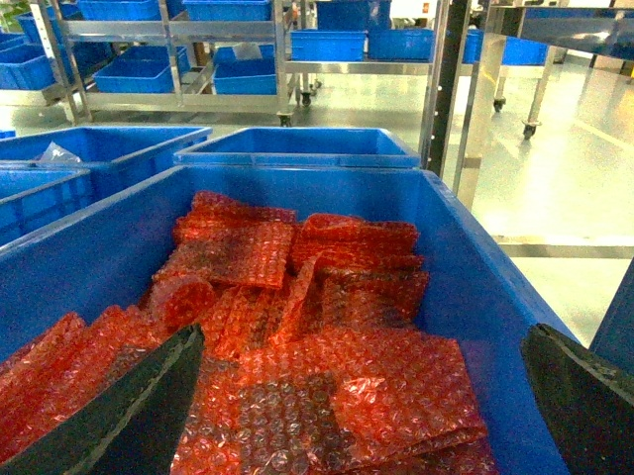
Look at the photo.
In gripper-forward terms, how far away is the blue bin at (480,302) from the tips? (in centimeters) roughly 14.2 centimeters
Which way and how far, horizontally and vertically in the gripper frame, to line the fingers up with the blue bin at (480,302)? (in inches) right by 3.8 inches / down by 3.9 inches
